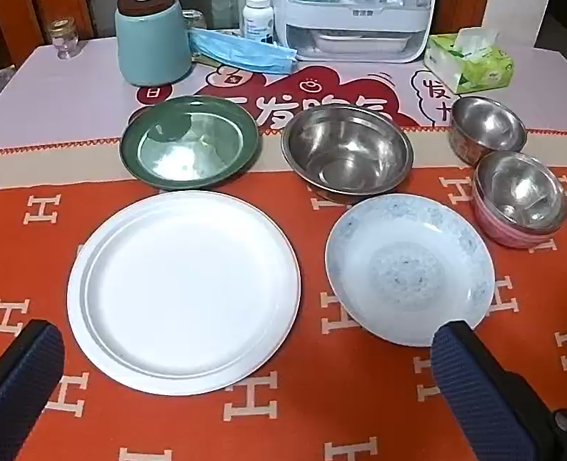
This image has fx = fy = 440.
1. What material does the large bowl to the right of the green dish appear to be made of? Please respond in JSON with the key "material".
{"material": "metal"}
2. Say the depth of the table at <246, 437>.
Approximately 34.2 centimeters.
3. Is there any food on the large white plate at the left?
No, it is empty.
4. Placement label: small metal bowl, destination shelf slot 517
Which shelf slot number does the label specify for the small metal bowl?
The label specifies shelf slot 517.
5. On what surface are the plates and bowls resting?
A table with a patterned, mainly red covering.
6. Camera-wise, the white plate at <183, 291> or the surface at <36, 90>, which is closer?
The white plate at <183, 291>.
